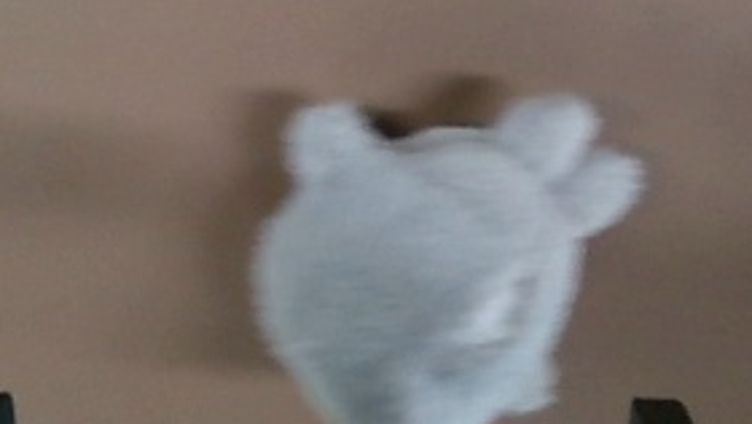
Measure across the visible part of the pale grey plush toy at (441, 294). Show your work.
Actual size ≈ 8.7 cm
Opposite edges: (269, 221), (555, 343)
Apparent size = √((555 − 269)² + (343 − 221)²) = 311 px
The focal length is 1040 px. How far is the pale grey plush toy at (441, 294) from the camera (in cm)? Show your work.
Distance = focal length × actual size ÷ apparent size = 1040 × 8.7 ÷ 311 = 29.1 cm
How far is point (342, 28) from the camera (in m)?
0.30
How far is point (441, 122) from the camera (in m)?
0.32
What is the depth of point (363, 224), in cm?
26.6
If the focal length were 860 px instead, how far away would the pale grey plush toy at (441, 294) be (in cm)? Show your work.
Distance = focal length × actual size ÷ apparent size = 860 × 8.7 ÷ 311 = 24.1 cm
